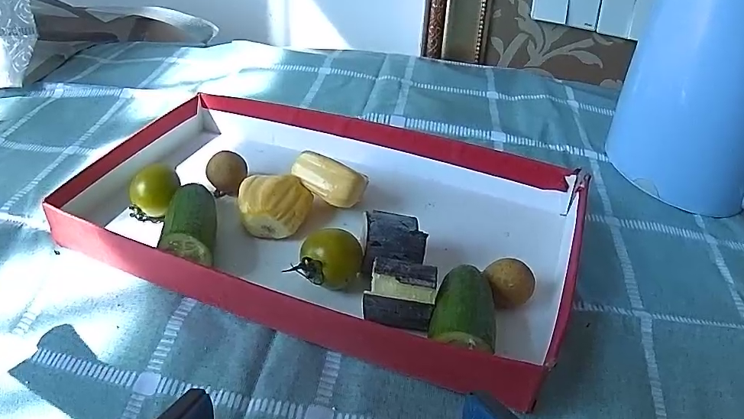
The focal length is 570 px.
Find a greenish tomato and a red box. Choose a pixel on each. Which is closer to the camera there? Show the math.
Greenish tomato: at (150, 190), depth ≈ 35.7 cm
Red box: at (405, 166), depth ≈ 42.1 cm
Depths: 35.7 < 42.1
Closer: greenish tomato
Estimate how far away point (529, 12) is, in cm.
63.9
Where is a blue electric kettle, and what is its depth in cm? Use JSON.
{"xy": [693, 134], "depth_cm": 39.3}
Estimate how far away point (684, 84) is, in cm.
38.6
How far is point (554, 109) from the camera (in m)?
0.541
